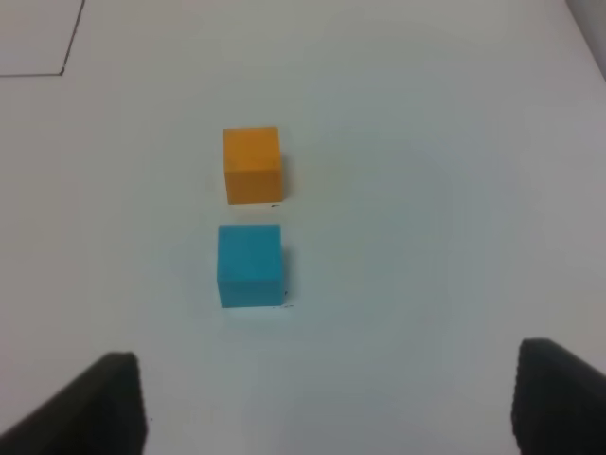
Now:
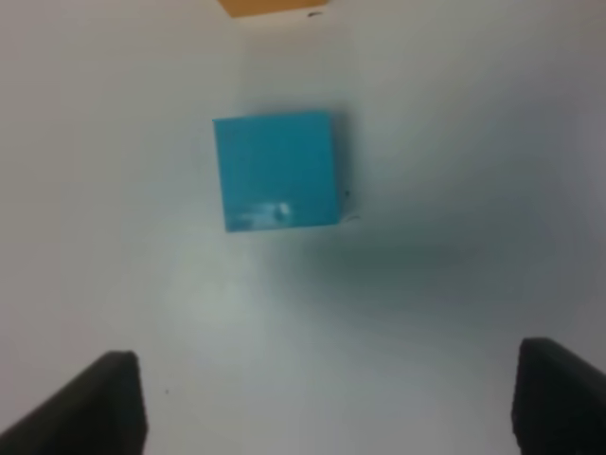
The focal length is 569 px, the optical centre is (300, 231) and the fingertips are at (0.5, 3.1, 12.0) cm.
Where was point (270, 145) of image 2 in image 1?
[248, 239]
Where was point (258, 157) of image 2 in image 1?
[241, 244]
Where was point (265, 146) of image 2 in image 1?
[245, 239]
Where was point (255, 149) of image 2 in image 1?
[240, 240]
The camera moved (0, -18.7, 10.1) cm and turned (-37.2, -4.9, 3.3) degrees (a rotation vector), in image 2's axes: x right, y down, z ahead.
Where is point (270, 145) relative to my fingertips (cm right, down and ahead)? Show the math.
In image 1: (248, 239)
Lens distortion: small
Without the rotation = (248, 239) rotated by (37.2, 4.9, -3.3) degrees = (280, -185)
Disparity in y = -185 - 145 = -330 px
Pixels from centre = -185 - 231 = -416 px
Depth = (focal length * move down - pixels from centre * move ahead) / disparity = (569 * (-18.7) - (-416) * 10.1) / (-330) = (-10640.3 - (-4201.6)) / (-330) = -6438.7 / (-330) = 19.5 cm
Right of the camera = (x - centre x) * depth / focal length = (270 - 300) * 19.5 / 569 = -1.0 cm
Down from the camera = (y - centre y) * depth / focal length = (145 - 231) * 19.5 / 569 = -2.9 cm
From the fingertips = (right, down, depth) - fingertips = (-1.0, -2.9, 19.5) - (0.5, 3.1, 12.0) = (-1.5, -6.0, 7.5) cm
Is that point where the fingertips would close? no
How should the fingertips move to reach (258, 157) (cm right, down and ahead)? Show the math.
In image 1: (241, 244)
Lens distortion: small
Without the rotation = (241, 244) rotated by (37.2, 4.9, -3.3) degrees = (272, -176)
Disparity in y = -176 - 157 = -333 px
Pixels from centre = -176 - 231 = -407 px
Depth = (focal length * move down - pixels from centre * move ahead) / disparity = (569 * (-18.7) - (-407) * 10.1) / (-333) = (-10640.3 - (-4110.7)) / (-333) = -6529.6 / (-333) = 19.6 cm
Right of the camera = (x - centre x) * depth / focal length = (258 - 300) * 19.6 / 569 = -1.4 cm
Down from the camera = (y - centre y) * depth / focal length = (157 - 231) * 19.6 / 569 = -2.5 cm
From the fingertips = (right, down, depth) - fingertips = (-1.4, -2.5, 19.6) - (0.5, 3.1, 12.0) = (-1.9, -5.6, 7.6) cm
Is that point where the fingertips would close? no
